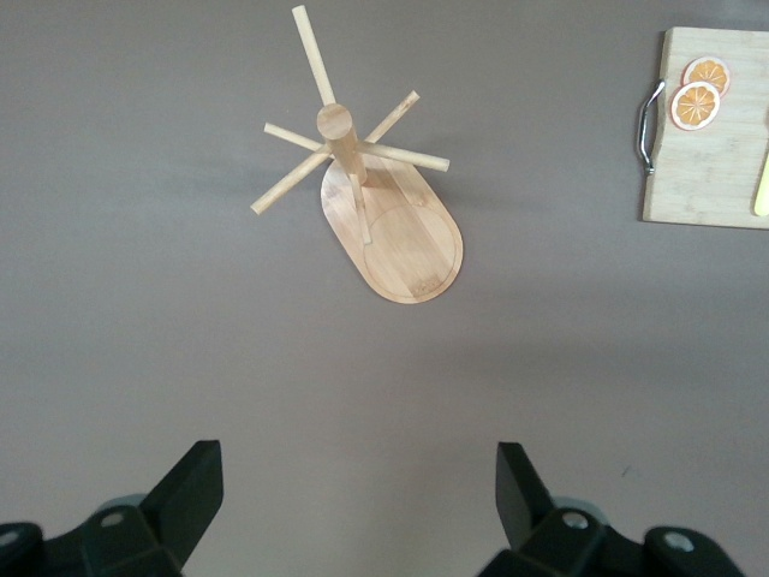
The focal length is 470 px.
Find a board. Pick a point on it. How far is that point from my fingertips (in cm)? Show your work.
Where the fingertips would meet: at (359, 469), depth ≈ 16.4 cm
Board: at (703, 183), depth ≈ 59.4 cm
Ahead = object depth - fingertip depth = 59.4 - 16.4 = 43.0 cm
Right of the fingertips ≈ 41.6 cm
Down from the fingertips ≈ -20.4 cm
Distance = sqrt(ahead^2 + right^2 + down^2) = sqrt(43.0^2 + 41.6^2 + (-20.4)^2) = 63.2 cm
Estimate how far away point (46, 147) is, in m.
0.593
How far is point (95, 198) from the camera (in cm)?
60.1
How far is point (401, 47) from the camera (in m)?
0.585
